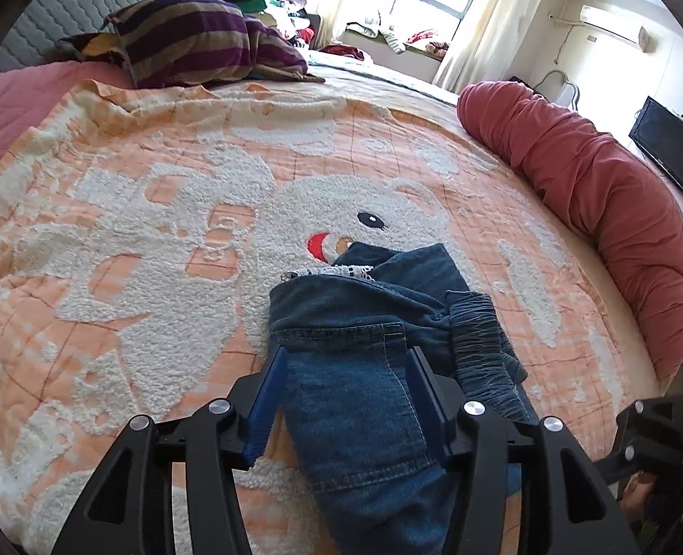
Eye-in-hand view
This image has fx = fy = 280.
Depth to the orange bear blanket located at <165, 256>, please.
about 214 mm
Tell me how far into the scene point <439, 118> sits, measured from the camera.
about 774 mm
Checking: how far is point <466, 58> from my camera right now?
about 1956 mm
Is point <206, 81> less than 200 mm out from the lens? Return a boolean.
false
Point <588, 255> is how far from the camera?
about 491 mm
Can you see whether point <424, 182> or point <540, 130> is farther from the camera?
point <540, 130>
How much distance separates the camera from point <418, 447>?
about 121 mm
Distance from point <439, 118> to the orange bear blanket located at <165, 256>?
about 884 mm
